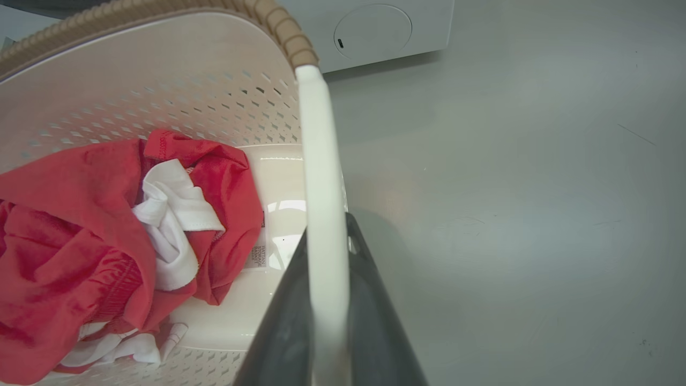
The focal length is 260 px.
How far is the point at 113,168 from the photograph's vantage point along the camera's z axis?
0.652ft

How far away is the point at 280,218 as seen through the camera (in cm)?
25.2

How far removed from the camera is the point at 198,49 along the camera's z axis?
0.151m

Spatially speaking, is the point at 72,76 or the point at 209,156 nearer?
the point at 72,76

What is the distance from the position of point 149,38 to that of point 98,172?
11.1cm

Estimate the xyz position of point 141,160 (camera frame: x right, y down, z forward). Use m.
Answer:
(-0.168, -0.044, 0.218)

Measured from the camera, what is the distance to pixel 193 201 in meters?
0.211

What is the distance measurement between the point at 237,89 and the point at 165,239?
0.119 meters

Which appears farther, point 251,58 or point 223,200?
point 223,200

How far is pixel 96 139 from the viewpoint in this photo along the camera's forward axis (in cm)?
22.1

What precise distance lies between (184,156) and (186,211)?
51 mm

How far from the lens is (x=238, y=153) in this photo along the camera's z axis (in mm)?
241

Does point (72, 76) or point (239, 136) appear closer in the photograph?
point (72, 76)

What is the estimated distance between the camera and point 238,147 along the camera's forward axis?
249 millimetres

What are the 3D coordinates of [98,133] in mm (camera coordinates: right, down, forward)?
(-205, -66, 216)

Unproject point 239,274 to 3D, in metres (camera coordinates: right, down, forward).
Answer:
(-0.098, 0.058, 0.250)

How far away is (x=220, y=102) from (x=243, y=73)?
4.1 centimetres

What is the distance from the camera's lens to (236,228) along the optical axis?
0.233 metres

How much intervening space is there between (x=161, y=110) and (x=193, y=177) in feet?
0.186

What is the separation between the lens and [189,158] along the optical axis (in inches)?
8.89

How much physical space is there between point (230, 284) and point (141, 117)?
0.509ft
